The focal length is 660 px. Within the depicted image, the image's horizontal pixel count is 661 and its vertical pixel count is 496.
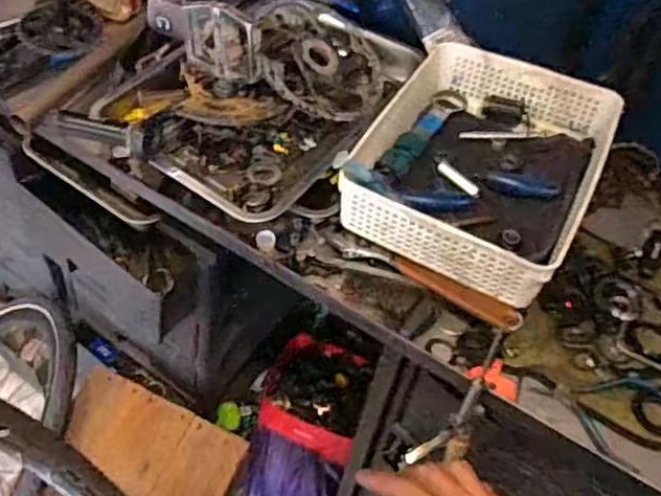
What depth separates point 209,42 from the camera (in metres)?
0.750

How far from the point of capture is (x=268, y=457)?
1357 mm

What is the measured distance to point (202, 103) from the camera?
2.540ft

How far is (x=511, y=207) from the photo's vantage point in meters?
0.836

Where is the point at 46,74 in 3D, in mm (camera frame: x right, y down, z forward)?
(-418, -254, 922)

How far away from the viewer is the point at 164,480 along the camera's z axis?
105.7cm

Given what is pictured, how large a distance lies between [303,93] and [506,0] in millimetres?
280

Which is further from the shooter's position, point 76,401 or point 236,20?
point 76,401

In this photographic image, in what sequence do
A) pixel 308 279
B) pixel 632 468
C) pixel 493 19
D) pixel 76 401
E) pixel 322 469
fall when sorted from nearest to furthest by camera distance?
pixel 632 468 < pixel 308 279 < pixel 493 19 < pixel 76 401 < pixel 322 469

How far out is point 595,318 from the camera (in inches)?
30.76

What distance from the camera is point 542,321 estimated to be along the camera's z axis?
773mm

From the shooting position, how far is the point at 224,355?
1349 millimetres

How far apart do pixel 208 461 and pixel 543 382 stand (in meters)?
0.577

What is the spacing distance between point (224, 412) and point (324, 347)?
25.5 centimetres

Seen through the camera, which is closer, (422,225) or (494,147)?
(422,225)

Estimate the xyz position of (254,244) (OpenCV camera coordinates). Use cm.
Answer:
(-9.1, -0.6, 78.6)

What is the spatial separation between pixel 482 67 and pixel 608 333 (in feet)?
1.229

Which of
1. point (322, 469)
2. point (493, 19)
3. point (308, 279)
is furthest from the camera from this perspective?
point (322, 469)

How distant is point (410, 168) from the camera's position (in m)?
0.824

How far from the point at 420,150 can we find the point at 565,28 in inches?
9.10

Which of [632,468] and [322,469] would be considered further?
[322,469]

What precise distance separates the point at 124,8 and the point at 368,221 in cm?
56.4

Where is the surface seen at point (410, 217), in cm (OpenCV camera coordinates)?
(8.3, -3.5, 71.2)
